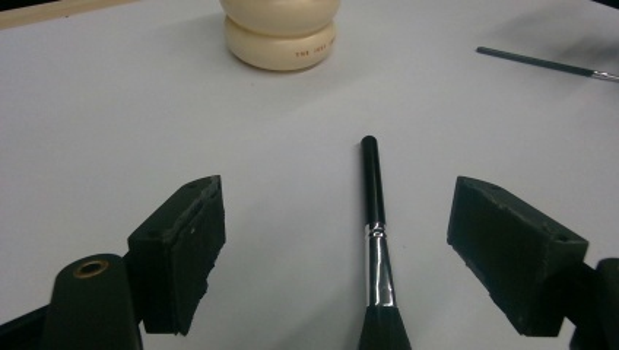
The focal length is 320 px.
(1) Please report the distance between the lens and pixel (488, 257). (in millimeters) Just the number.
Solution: 82
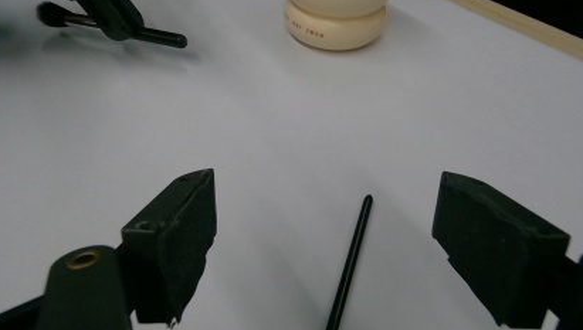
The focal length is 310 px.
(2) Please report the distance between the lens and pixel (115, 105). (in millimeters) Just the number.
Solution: 252
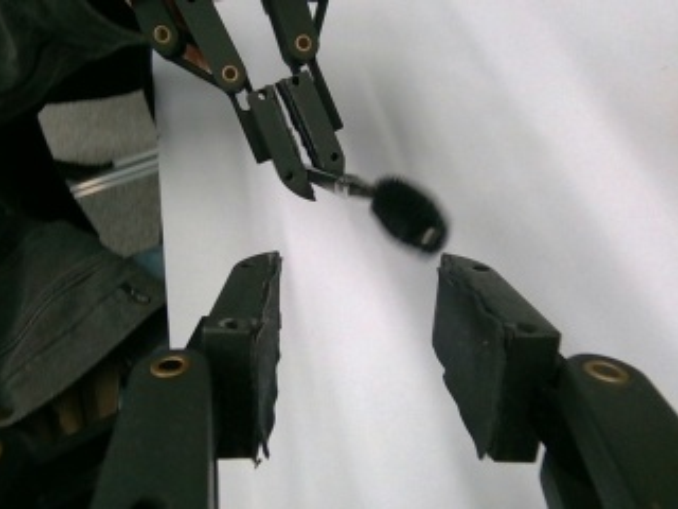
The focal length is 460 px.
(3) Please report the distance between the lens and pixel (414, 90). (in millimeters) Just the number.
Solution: 293
